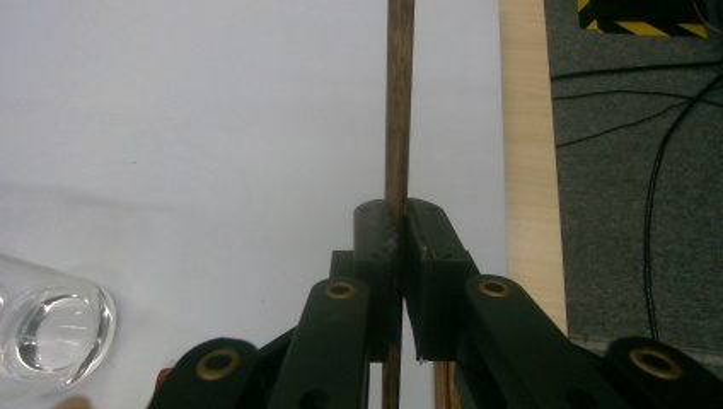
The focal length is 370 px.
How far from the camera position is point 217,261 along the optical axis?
234 mm

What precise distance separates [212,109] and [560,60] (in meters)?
1.150

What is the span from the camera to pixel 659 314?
2.747 ft

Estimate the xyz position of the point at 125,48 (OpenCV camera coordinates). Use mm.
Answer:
(-195, -129, 303)

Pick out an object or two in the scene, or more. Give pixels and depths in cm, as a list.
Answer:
- white sheet (212,109): 27.5 cm
- chopstick (398,103): 7.7 cm

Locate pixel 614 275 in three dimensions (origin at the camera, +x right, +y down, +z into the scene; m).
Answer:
(0.604, 0.167, 0.877)

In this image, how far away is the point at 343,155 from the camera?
254mm

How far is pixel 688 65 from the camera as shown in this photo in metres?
1.075

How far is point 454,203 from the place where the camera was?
0.238m

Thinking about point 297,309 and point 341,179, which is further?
point 341,179

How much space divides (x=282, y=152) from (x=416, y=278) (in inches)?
7.77

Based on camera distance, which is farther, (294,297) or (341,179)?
(341,179)

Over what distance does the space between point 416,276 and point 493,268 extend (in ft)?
0.518

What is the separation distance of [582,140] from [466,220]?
3.165 ft

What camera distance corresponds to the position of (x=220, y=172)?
256 millimetres

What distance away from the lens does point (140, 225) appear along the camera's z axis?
246 mm

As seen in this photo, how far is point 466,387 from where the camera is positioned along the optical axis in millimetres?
70

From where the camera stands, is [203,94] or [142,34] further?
[142,34]
